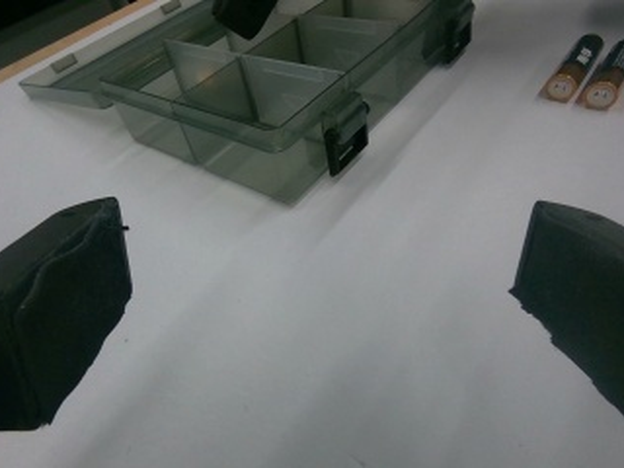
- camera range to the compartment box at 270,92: 0.219 m
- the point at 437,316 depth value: 0.148 m
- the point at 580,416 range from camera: 0.121 m
